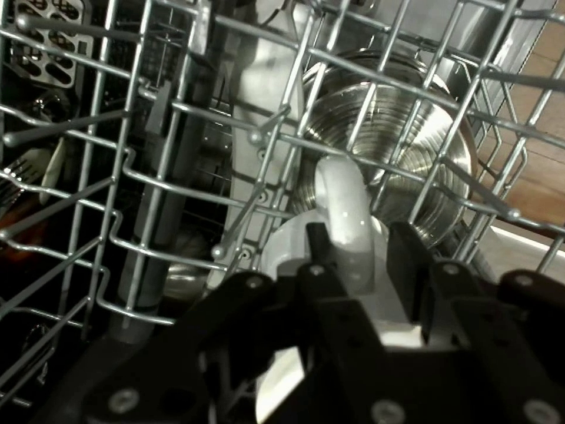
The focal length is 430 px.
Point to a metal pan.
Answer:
(393, 135)

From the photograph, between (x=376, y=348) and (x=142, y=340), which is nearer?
(x=376, y=348)

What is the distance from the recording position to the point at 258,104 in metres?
0.26

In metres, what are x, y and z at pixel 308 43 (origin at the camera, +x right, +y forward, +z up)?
(0.012, 0.197, 0.077)

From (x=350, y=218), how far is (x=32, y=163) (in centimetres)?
40.4

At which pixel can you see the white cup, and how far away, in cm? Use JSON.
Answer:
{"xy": [281, 241], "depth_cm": 21.3}

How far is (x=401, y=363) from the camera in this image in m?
0.09

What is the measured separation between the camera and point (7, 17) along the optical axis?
236mm

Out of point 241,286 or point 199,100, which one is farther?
point 199,100

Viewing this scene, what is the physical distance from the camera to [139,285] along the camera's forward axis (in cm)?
24.6

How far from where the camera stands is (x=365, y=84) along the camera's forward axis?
0.39 metres

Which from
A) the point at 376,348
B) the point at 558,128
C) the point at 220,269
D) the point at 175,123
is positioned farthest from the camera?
the point at 558,128

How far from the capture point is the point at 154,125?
0.20 m

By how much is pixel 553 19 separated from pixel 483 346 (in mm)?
168

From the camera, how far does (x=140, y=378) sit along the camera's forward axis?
0.09 metres

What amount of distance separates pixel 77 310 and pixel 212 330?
216 millimetres

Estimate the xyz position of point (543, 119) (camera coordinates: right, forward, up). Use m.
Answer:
(0.471, 0.779, 0.167)

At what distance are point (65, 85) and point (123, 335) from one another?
0.30m

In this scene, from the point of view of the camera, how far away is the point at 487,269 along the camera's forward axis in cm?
50.6
